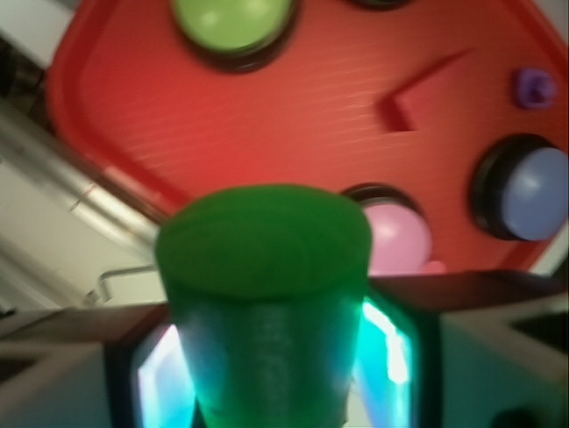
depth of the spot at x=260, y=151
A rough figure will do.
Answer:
About 0.23 meters.
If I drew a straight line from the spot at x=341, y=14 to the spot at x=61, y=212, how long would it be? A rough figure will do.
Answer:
Just about 0.28 meters.
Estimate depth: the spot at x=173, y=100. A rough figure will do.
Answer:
It's about 0.22 meters away.
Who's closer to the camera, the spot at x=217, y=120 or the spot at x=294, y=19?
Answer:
The spot at x=294, y=19 is nearer the lens.
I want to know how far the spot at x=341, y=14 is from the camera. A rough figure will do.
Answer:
Roughly 0.20 meters.
